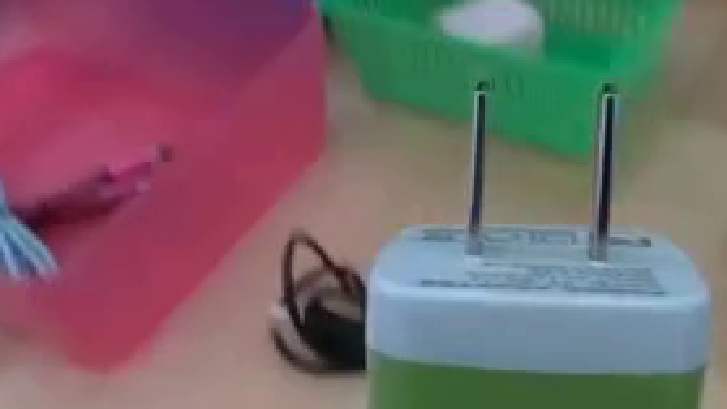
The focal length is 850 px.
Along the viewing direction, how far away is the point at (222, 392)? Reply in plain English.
The estimated depth of the point at (222, 392) from the camera is 32.7 cm.

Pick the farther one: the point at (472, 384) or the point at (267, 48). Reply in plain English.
Out of the point at (472, 384) and the point at (267, 48), the one further from the camera is the point at (267, 48).

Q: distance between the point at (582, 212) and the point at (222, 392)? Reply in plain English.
The point at (582, 212) and the point at (222, 392) sit about 17.1 cm from each other.

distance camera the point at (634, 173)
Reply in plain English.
The depth of the point at (634, 173) is 38.0 cm.

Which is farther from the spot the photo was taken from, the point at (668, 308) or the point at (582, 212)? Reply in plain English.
In terms of distance to the camera, between the point at (668, 308) and the point at (582, 212) the larger belongs to the point at (582, 212).

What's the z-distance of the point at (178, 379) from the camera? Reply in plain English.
The point at (178, 379) appears at a camera distance of 33.5 cm.

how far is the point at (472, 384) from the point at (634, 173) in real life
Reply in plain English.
The distance from the point at (634, 173) to the point at (472, 384) is 32.7 cm.

